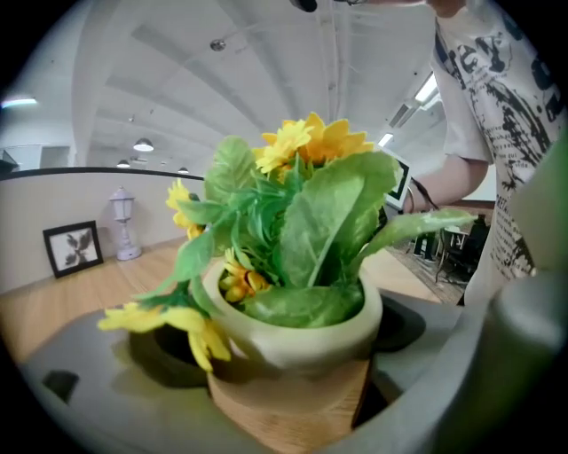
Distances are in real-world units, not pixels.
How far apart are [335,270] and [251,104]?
14.011 feet

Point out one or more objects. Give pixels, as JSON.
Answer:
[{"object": "cream pot", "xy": [293, 350]}]

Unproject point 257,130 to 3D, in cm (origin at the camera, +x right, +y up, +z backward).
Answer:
(-92.5, 326.6, -409.7)

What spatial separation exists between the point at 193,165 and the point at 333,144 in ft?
22.291

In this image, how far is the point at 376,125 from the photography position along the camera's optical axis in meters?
2.737

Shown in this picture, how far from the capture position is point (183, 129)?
3.177m

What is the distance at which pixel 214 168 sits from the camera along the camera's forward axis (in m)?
0.100

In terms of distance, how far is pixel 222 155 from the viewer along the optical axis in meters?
0.099

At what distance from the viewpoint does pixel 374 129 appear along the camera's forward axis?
294.9 centimetres

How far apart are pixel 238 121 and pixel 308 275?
16.178ft

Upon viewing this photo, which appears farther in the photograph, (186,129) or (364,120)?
(186,129)

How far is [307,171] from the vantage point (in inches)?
3.79

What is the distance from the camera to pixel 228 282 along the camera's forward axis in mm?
84

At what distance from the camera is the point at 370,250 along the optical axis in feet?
0.260

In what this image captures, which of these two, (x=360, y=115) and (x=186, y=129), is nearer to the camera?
(x=360, y=115)

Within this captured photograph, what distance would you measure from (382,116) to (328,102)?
1.426 meters

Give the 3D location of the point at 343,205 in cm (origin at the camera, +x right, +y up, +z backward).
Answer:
(3.6, 1.1, -7.8)

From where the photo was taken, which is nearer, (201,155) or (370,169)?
(370,169)
